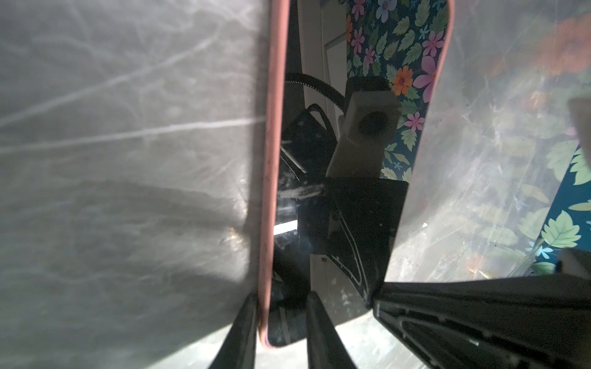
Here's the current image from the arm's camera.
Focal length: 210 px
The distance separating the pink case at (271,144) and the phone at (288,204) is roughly 0.9 inches.
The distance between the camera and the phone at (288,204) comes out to 3.1 inches.
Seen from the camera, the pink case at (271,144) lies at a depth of 2.7 inches.
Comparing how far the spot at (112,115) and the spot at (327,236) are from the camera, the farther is the spot at (327,236).
